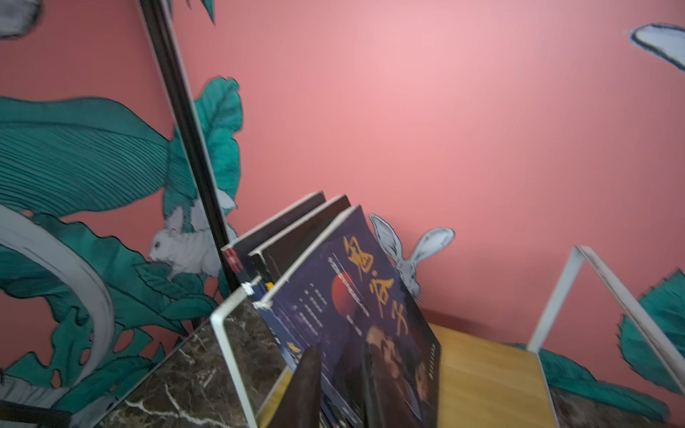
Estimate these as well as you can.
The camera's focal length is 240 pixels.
**distance camera the spot at pixel (212, 138)
Answer in cm. Answer in a sentence.**
The spot at pixel (212, 138) has a depth from the camera of 61 cm.

**the spot at pixel (554, 389) further than 20 cm from cam
Write 1 for yes and 0 for no.**
1

**What's the z-distance of the spot at pixel (454, 30) from the camera? Answer in cm. Answer in a sentence.**
The range from the camera to the spot at pixel (454, 30) is 35 cm.

**From this vantage point, how far off is the spot at pixel (153, 15)? Answer in cm. Answer in a sentence.**
The camera sees the spot at pixel (153, 15) at a depth of 50 cm.

